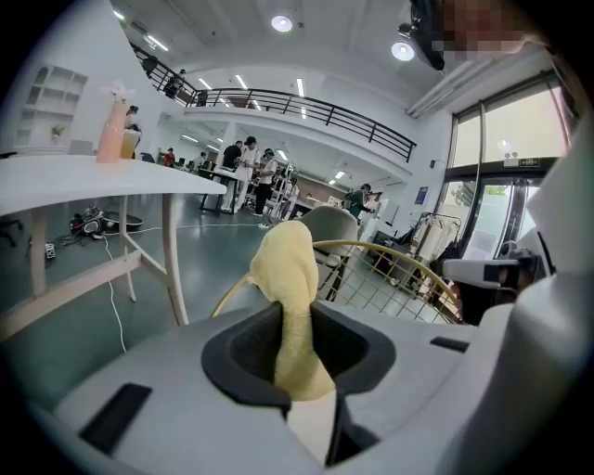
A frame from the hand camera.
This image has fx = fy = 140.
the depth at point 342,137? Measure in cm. 298 cm
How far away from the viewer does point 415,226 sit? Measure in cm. 240 cm
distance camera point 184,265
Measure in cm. 91 cm
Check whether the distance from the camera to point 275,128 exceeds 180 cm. Yep
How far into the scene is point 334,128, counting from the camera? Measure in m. 3.18 m
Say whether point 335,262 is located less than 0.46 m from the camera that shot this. Nope
